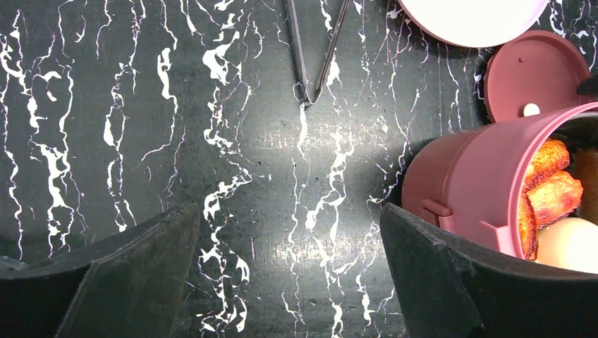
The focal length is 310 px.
Q: When the egg at column 568, row 239 is moved over to the maroon disc lid at column 537, row 72, does it end up farther from the camera or closer to it?
A: Farther.
Q: Is the food at column 555, row 197 wider than 12 mm in width? (yes/no)
A: Yes.
Q: Tell me the move, in the camera's own directions (left/right, up/down, forward/back), that brings the egg at column 568, row 239 to where the food at column 555, row 197 is.
A: Left: 3 mm, up: 30 mm, forward: 8 mm.
